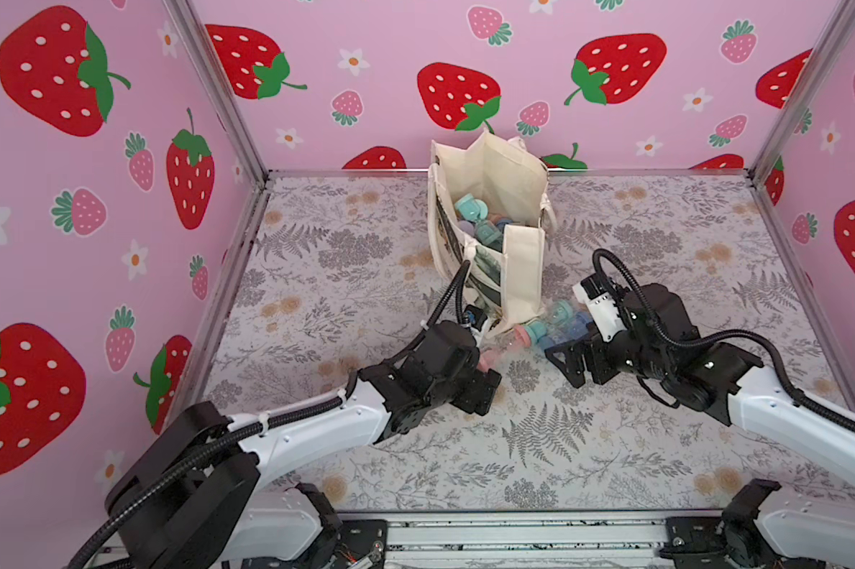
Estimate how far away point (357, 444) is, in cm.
57.7
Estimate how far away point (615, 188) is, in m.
1.209
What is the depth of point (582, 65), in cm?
106.5
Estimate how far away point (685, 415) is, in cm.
88.0
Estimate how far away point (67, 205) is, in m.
0.700
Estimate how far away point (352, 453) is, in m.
0.837
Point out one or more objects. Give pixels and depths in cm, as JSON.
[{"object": "aluminium base rail", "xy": [441, 568], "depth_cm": 74.3}]
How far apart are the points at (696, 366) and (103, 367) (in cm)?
82.4
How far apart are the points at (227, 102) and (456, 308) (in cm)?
69.2
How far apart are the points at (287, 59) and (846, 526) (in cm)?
111.7
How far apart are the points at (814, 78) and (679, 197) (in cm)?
34.8
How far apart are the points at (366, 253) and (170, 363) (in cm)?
39.7
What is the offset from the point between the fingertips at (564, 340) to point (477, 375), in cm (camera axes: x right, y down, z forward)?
-13.6, 3.7, -6.0
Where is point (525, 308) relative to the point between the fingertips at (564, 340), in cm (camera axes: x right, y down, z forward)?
-4.9, -2.5, 16.2
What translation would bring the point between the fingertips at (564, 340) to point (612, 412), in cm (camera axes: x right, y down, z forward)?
9.0, 13.5, 6.2
